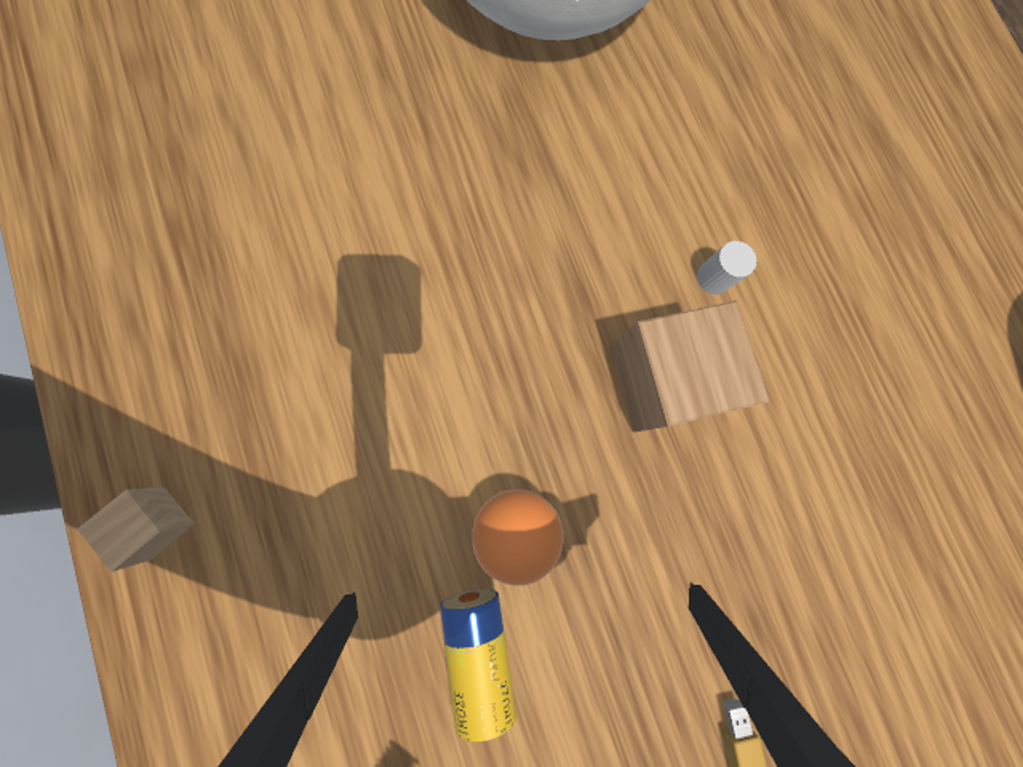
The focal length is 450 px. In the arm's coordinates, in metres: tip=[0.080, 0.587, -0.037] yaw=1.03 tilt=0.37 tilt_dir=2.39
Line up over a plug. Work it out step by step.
Plug: pixel (740, 739)
Where the gripper would land: (514, 572)
Gap right in the picture ≈ 0.099 m
Gap up in the picture ≈ -0.080 m
Picture right, in the arm's axes = (cos(yaw), sin(yaw)) = (cos(1.03), sin(1.03)) = (0.515, 0.857)
Picture up, in the arm's axes = (-sin(yaw), cos(yaw)) = (-0.857, 0.515)
Move = gap right × picture right + gap up × picture up = 0.099 × (0.515, 0.857) + (-0.080) × (-0.857, 0.515) = (0.120, 0.044) m
Goal = tip + move = (0.080, 0.587) + (0.120, 0.044) = (0.200, 0.631) m
Length of the move = √(0.120² + 0.044²) = 0.128 m
Lined up before the move (within 0.02 m)? 0.128 ≥ 0.02, so no
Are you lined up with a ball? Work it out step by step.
Ball: pixel (517, 537)
Where the gripper would land: (514, 572)
Gap right in the picture ≈ 0.001 m
Gap up in the picture ≈ 0.014 m
Picture right, in the arm's axes = (cos(yaw), sin(yaw)) = (cos(1.03), sin(1.03)) = (0.515, 0.857)
Picture up, in the arm's axes = (-sin(yaw), cos(yaw)) = (-0.857, 0.515)
Move = gap right × picture right + gap up × picture up = 0.001 × (0.515, 0.857) + 0.014 × (-0.857, 0.515) = (-0.011, 0.008) m
Goal = tip + move = (0.080, 0.587) + (-0.011, 0.008) = (0.069, 0.595) m
Length of the move = √((-0.011)² + 0.008²) = 0.014 m
Lined up (within 0.02 m)? 0.014 < 0.02, so yes
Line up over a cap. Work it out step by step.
Cap: pixel (726, 267)
Where the gripper would land: (514, 572)
Gap right in the picture ≈ 0.109 m
Gap up in the picture ≈ 0.134 m
Picture right, in the arm's axes = (cos(yaw), sin(yaw)) = (cos(1.03), sin(1.03)) = (0.515, 0.857)
Picture up, in the arm's axes = (-sin(yaw), cos(yaw)) = (-0.857, 0.515)
Move = gap right × picture right + gap up × picture up = 0.109 × (0.515, 0.857) + 0.134 × (-0.857, 0.515) = (-0.059, 0.162) m
Goal = tip + move = (0.080, 0.587) + (-0.059, 0.162) = (0.021, 0.749) m
Length of the move = √((-0.059)² + 0.162²) = 0.172 m
Lined up before the move (within 0.02 m)? 0.172 ≥ 0.02, so no
